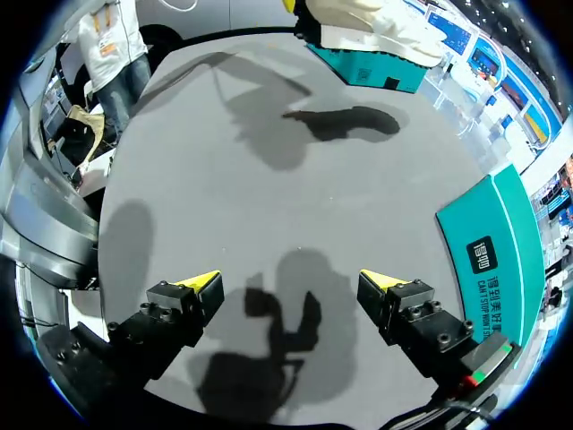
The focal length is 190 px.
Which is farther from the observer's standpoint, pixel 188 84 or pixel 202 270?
pixel 188 84

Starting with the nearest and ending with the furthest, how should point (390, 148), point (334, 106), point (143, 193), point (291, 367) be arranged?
1. point (291, 367)
2. point (143, 193)
3. point (390, 148)
4. point (334, 106)

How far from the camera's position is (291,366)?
17.4cm

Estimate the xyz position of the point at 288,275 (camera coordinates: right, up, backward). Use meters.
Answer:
(0.001, -0.085, -0.226)

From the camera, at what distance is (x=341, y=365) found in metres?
0.17

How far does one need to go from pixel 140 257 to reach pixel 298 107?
0.41 m

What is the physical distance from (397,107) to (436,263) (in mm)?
413

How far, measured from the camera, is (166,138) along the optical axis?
30.9 centimetres

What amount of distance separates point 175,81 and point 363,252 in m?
0.65

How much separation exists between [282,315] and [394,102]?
0.57 m

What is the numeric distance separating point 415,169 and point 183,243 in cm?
43.2

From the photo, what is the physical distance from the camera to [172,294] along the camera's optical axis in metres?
0.06

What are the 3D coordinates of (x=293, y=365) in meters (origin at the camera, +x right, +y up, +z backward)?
(0.006, -0.196, -0.175)

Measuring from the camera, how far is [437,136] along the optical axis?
1.257ft

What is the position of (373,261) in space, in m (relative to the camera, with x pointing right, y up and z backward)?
(0.119, -0.075, -0.238)

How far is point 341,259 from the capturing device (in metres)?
0.24

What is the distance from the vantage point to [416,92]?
1.611ft

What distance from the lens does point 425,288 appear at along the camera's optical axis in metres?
0.06

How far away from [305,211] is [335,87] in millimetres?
368

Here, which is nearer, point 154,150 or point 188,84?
point 154,150

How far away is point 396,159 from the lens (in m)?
0.32

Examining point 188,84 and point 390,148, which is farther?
point 188,84

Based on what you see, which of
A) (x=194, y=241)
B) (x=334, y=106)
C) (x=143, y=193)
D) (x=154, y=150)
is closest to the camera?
(x=194, y=241)
